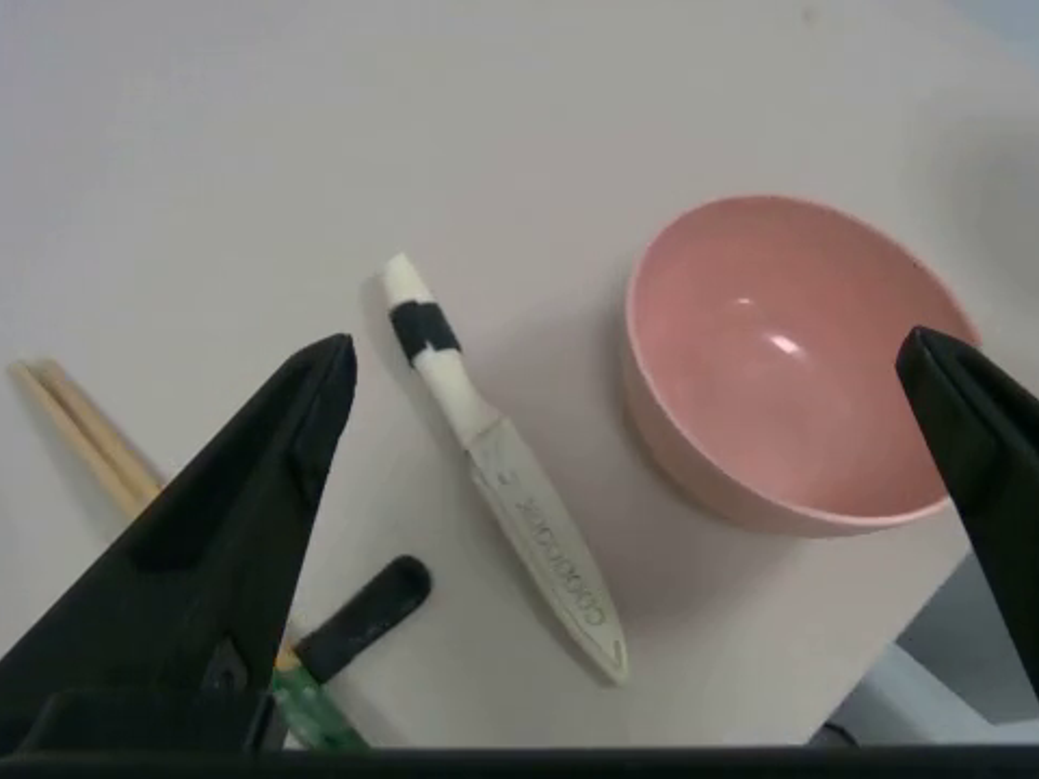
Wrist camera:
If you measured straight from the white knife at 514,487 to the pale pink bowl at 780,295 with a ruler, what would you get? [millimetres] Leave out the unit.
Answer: 161
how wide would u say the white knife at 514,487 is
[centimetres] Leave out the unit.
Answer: 2.6
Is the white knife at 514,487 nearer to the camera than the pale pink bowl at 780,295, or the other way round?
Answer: white knife
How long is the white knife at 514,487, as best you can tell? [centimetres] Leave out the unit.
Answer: 20.0
